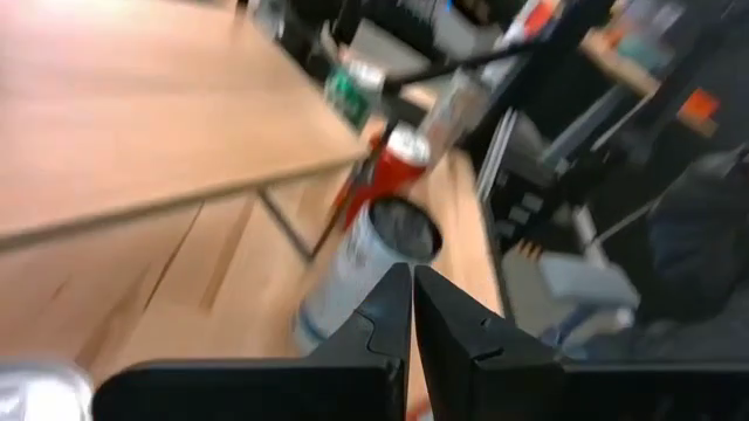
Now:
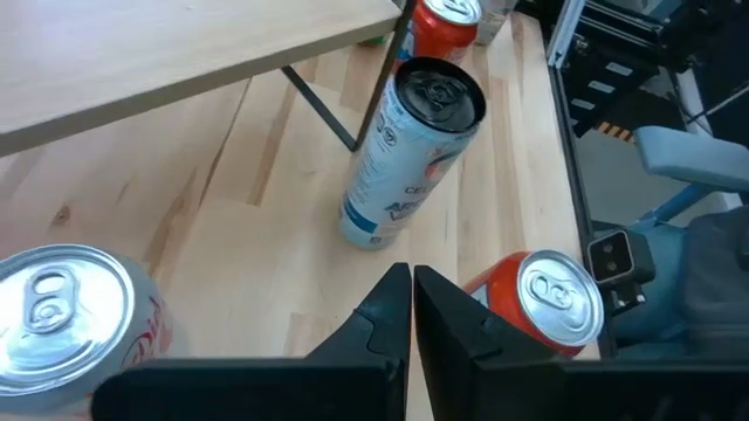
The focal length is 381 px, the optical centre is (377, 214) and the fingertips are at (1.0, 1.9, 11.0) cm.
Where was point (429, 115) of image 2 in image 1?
[396, 242]
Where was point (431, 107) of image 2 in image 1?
[398, 235]
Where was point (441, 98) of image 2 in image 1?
[407, 229]
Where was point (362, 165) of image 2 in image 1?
[325, 278]
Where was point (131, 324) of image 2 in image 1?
out of view
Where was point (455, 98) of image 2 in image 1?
[418, 229]
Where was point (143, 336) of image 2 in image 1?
out of view
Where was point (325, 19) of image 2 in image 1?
[308, 152]
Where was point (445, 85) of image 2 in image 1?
[409, 219]
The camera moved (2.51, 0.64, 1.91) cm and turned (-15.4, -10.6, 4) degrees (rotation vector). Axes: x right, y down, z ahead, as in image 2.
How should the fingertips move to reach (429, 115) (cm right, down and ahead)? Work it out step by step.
Match in image 1: (396, 242)
Lens distortion: small
Without the rotation = (396, 242) rotated by (15.4, 10.6, -4) degrees = (468, 134)
Parallax in x = 468 − 429 = 39 px
Pixels from centre = 468 − 377 = 91 px
Depth = (focal length × move right − pixels from centre × move ahead) / parallax = (381 × 2.51 − 91 × 1.91) / 39 = (956.31 − 173.81) / 39 = 782.5 / 39 = 20.1 cm
Right of the camera = (x − centre x) × depth / focal length = (429 − 377) × 20.1 / 381 = 2.7 cm
Down from the camera = (y − centre y) × depth / focal length = (115 − 214) × 20.1 / 381 = -5.2 cm
From the fingertips = (right, down, depth) − fingertips = (2.7, -5.2, 20.1) − (1.0, 1.9, 11.0) = (1.7, -7.1, 9.1) cm
Would closing now pinch that exact spot? no
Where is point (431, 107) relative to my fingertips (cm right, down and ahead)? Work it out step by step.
Match in image 1: (398, 235)
Lens distortion: small
Without the rotation = (398, 235) rotated by (15.4, 10.6, -4) degrees = (470, 126)
Parallax in x = 470 − 431 = 39 px
Pixels from centre = 470 − 377 = 93 px
Depth = (focal length × move right − pixels from centre × move ahead) / parallax = (381 × 2.51 − 93 × 1.91) / 39 = (956.31 − 177.63) / 39 = 778.68 / 39 = 20.0 cm
Right of the camera = (x − centre x) × depth / focal length = (431 − 377) × 20.0 / 381 = 2.8 cm
Down from the camera = (y − centre y) × depth / focal length = (107 − 214) × 20.0 / 381 = -5.6 cm
From the fingertips = (right, down, depth) − fingertips = (2.8, -5.6, 20.0) − (1.0, 1.9, 11.0) = (1.8, -7.5, 9.0) cm
Would closing now pinch that exact spot? no
